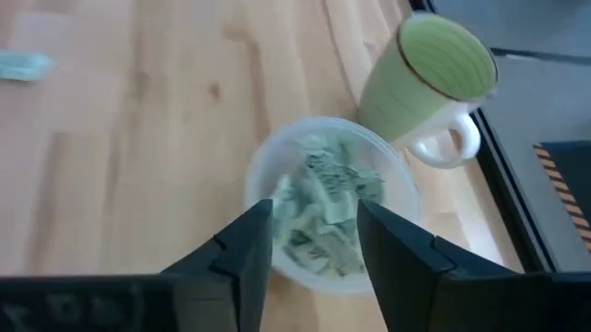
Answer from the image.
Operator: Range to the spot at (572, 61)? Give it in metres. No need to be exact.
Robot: 2.09m.
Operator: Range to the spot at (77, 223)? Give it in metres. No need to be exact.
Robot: 0.21m.
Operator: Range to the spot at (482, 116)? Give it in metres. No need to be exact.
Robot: 0.33m.
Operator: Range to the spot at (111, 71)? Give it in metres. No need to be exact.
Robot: 0.27m.
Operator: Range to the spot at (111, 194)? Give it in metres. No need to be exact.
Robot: 0.22m.
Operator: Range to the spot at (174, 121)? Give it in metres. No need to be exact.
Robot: 0.26m.
